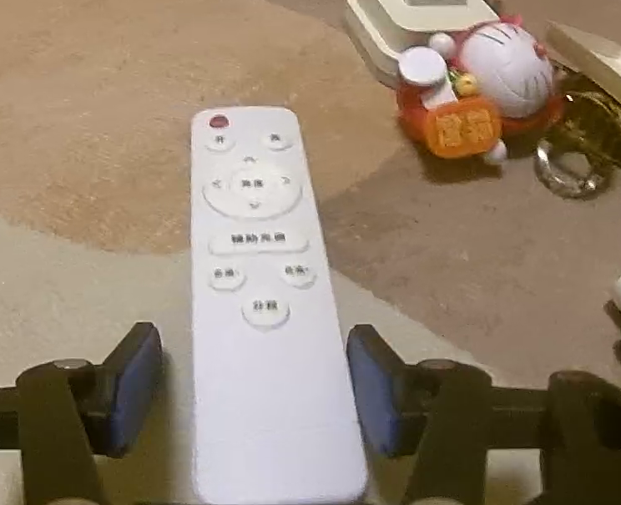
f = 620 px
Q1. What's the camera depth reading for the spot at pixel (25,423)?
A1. The spot at pixel (25,423) is at a depth of 8.0 cm.

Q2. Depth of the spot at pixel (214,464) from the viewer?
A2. Looking through the camera, the spot at pixel (214,464) is about 12.4 cm away.

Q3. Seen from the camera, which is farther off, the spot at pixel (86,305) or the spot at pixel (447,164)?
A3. Of the spot at pixel (86,305) and the spot at pixel (447,164), the more remote from the camera is the spot at pixel (447,164).

